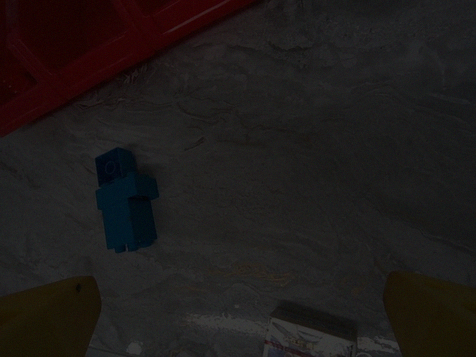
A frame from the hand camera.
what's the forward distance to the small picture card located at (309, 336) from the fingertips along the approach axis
around 6.1 centimetres

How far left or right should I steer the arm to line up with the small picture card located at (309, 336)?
4.6 centimetres right

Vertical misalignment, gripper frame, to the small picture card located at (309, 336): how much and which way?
10.7 centimetres down

